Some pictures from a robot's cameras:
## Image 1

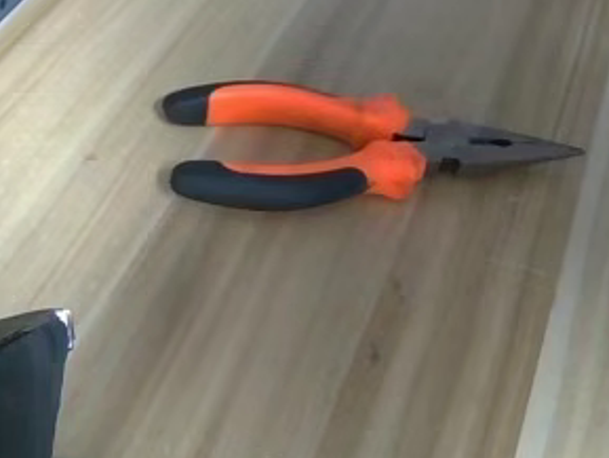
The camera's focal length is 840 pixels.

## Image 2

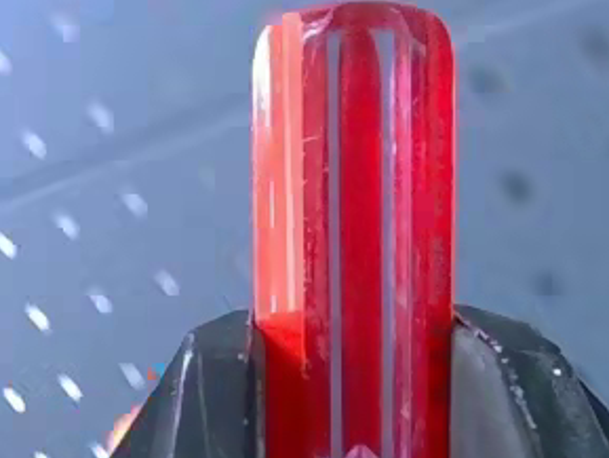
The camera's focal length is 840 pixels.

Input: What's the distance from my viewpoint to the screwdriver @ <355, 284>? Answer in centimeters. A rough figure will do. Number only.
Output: 10
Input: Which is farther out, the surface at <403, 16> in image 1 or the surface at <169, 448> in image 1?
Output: surface at <403, 16> in image 1
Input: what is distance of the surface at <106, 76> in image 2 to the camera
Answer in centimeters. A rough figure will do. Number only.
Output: 21
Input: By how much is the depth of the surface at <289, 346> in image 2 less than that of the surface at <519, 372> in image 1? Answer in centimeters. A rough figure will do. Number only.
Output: 17
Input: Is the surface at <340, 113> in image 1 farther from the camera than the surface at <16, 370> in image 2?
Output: Yep
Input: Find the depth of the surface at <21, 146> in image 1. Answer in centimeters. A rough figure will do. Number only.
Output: 29
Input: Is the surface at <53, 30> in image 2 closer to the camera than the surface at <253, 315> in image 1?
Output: Yep
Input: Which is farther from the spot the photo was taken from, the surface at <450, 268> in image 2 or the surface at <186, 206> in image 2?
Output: surface at <186, 206> in image 2
